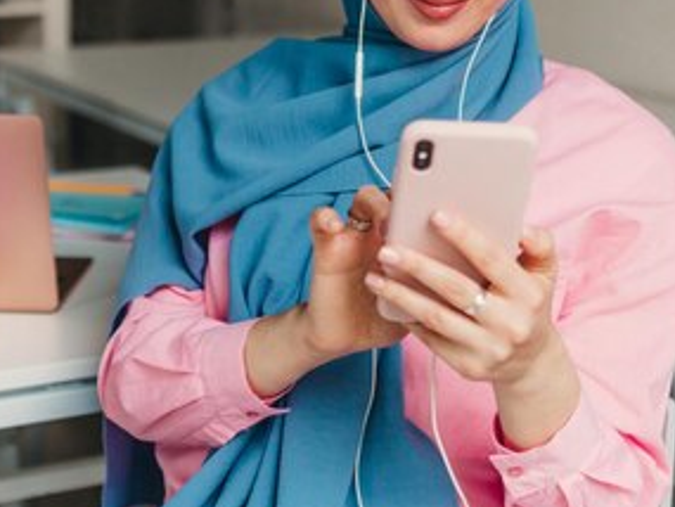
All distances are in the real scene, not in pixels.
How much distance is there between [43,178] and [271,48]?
0.89 feet

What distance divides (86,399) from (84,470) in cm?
41

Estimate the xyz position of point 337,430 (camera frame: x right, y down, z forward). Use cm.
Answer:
(0, 15, 137)

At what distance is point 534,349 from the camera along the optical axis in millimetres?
1127

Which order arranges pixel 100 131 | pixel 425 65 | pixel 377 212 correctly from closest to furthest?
pixel 377 212, pixel 425 65, pixel 100 131

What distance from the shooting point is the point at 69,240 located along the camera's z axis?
2.04m

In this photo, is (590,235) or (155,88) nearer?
(590,235)

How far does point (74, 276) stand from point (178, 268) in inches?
15.0

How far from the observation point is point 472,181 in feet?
3.50

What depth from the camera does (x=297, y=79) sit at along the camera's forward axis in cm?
155

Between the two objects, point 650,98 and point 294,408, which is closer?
point 294,408

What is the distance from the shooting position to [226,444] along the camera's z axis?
139 centimetres

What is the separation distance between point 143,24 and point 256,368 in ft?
13.0

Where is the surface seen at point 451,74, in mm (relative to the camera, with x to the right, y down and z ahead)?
(103, -162, 1420)

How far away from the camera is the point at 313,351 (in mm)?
1256

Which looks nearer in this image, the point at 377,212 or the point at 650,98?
the point at 377,212

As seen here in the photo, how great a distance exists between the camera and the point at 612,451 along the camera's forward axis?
48.8 inches

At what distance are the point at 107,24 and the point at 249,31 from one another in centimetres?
98

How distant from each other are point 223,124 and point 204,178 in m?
0.06

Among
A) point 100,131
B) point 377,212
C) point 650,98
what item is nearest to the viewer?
point 377,212

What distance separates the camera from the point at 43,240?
5.48 ft

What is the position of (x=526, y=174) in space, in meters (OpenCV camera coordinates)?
(0.13, -0.05, 1.07)

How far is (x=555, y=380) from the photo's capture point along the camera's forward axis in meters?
1.16
